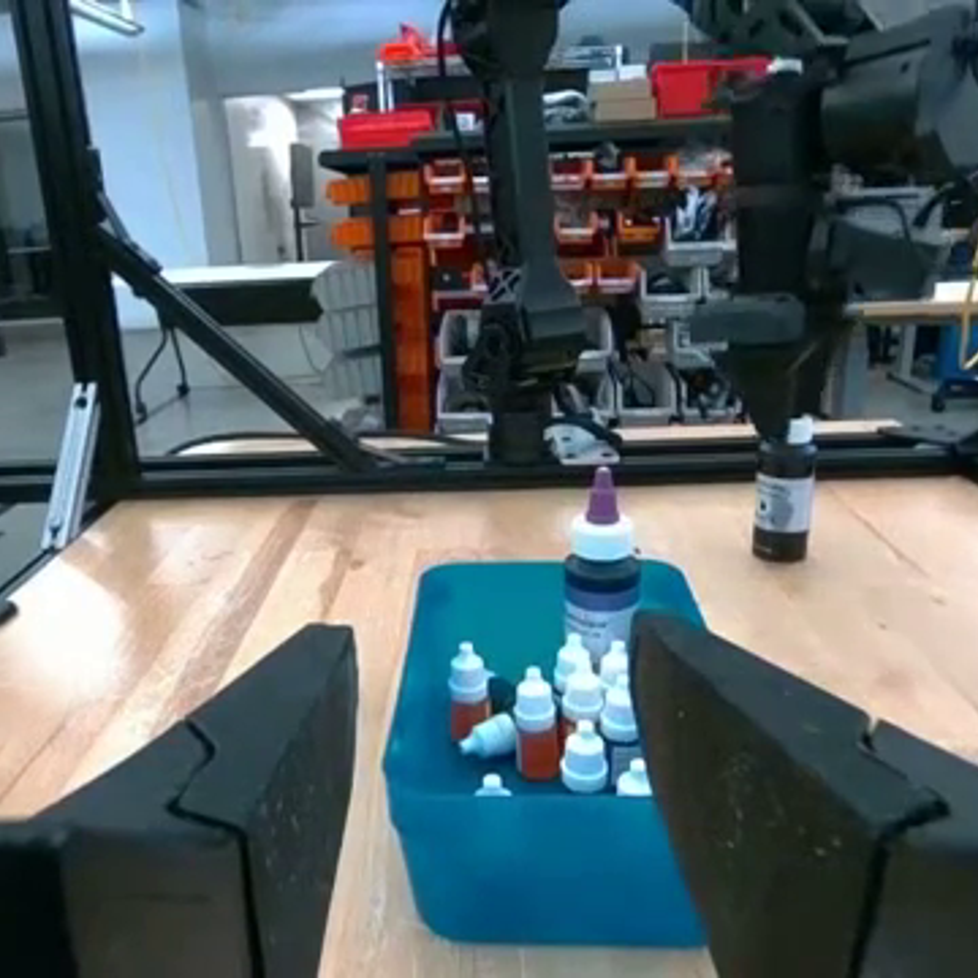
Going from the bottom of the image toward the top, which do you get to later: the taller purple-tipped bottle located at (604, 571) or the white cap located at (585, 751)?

The taller purple-tipped bottle.

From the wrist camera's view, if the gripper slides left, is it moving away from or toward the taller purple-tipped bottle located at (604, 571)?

Away from.

